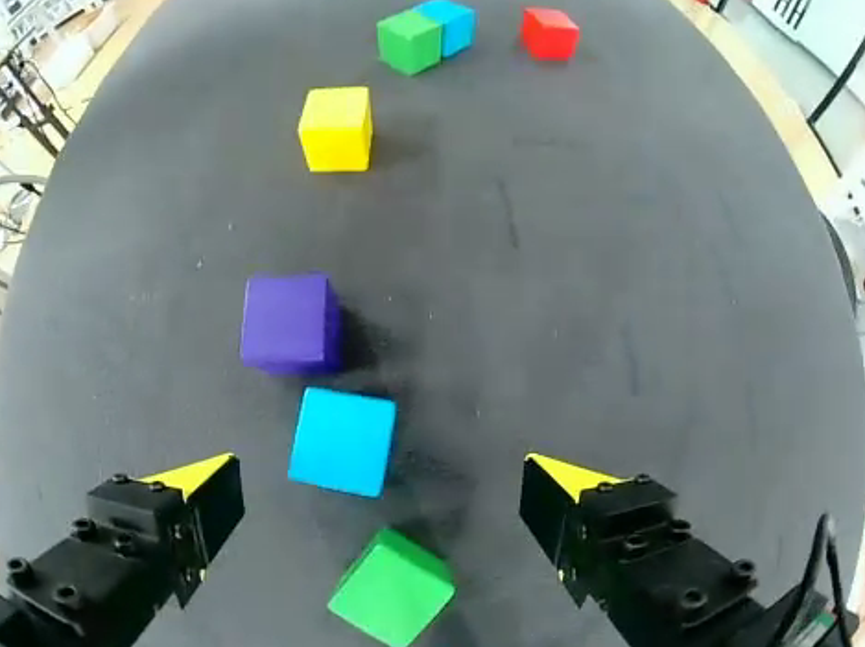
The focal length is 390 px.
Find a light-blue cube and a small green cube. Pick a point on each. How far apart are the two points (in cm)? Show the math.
Light-blue cube: pixel (343, 441), depth ≈ 11.6 cm
Small green cube: pixel (393, 587), depth ≈ 10.1 cm
Offset across the image ≈ 4.8 cm
Depth offset = 11.6 - 10.1 = 1.5 cm
Total distance = √(offset across the image² + depth offset²) = √(4.8² + 1.5²) = 5.0 cm
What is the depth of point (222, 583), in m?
0.126
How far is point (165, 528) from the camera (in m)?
0.059
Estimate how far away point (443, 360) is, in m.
0.154
